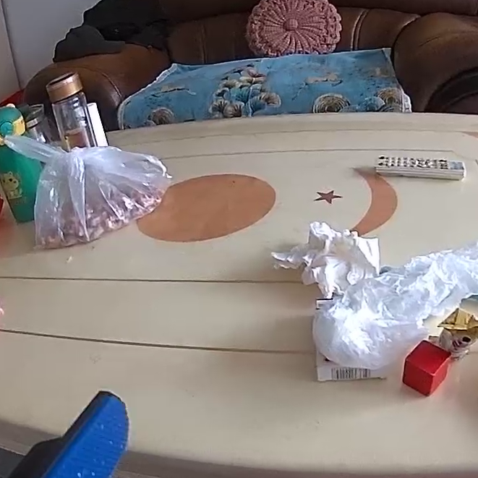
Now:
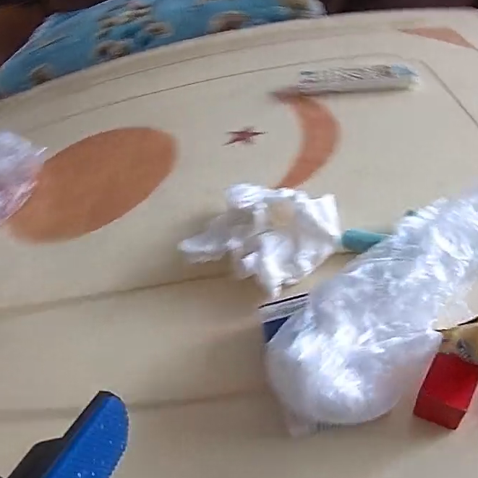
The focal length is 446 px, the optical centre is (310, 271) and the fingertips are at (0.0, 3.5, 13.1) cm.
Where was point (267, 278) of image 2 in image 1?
[325, 286]
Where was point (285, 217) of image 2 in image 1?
[344, 250]
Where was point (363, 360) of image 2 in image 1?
[372, 328]
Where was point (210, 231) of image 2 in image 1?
[293, 251]
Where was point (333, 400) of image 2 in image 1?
[348, 346]
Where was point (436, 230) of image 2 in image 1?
[435, 264]
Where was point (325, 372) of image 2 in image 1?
[346, 328]
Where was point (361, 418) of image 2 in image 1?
[365, 364]
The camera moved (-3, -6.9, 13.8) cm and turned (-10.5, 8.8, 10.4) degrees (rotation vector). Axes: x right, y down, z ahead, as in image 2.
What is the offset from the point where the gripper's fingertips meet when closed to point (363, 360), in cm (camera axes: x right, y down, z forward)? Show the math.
In image 1: (372, 328)
Lens distortion: small
Without the rotation = (372, 328) rotated by (10.5, -8.8, -10.4) degrees = (305, 240)
Disparity in y = 240 - 360 = -120 px
Pixels from centre = 240 - 271 = -31 px
Depth = (focal length × move down - pixels from centre × move ahead) / disparity = (446 × (-6.9) - (-31) × 13.8) / (-120) = (-3077.4 - (-427.8)) / (-120) = -2649.6 / (-120) = 22.1 cm
Right of the camera = (x - centre x) × depth / focal length = (363 - 310) × 22.1 / 446 = 2.6 cm
Down from the camera = (y - centre y) × depth / focal length = (360 - 271) × 22.1 / 446 = 4.4 cm
Offset = (right, down, depth) - fingertips = (2.6, 4.4, 22.1) - (0.0, 3.5, 13.1) = (2.6, 0.9, 9.0) cm
Would closing now pinch that exact spot? no
